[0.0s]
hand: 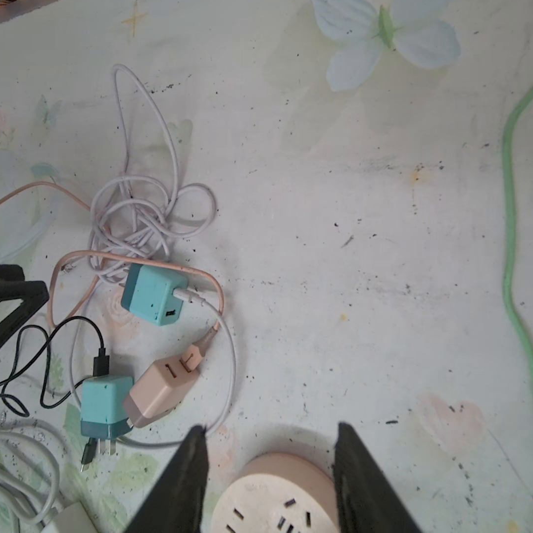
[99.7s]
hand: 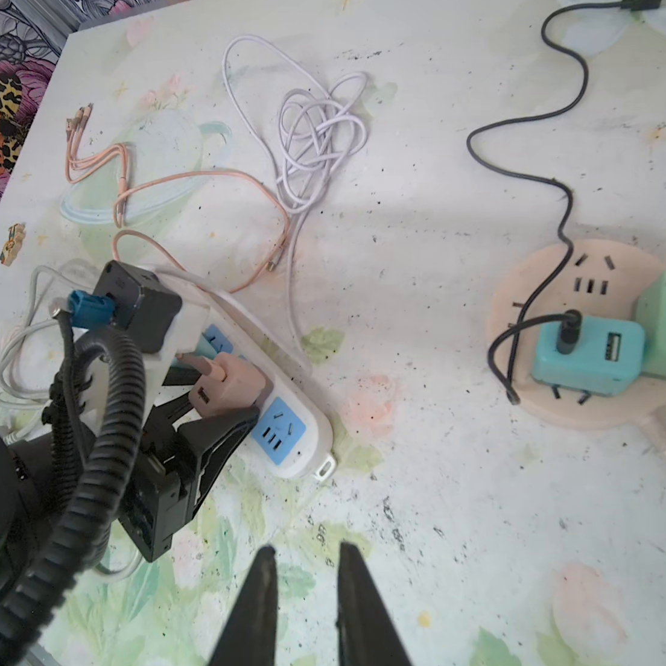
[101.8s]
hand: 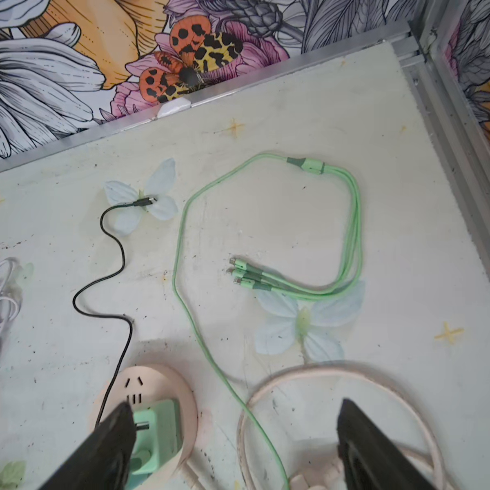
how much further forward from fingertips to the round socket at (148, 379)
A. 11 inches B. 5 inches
B
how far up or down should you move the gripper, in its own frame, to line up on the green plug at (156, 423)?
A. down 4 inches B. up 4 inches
A
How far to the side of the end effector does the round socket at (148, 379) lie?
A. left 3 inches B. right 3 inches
A
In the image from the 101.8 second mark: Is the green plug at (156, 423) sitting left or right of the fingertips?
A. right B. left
B
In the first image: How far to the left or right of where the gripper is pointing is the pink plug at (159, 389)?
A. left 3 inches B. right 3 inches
A
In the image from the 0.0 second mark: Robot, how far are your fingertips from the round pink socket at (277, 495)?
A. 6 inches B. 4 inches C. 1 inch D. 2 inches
A
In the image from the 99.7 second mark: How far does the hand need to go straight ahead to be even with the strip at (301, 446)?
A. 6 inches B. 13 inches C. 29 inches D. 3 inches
A
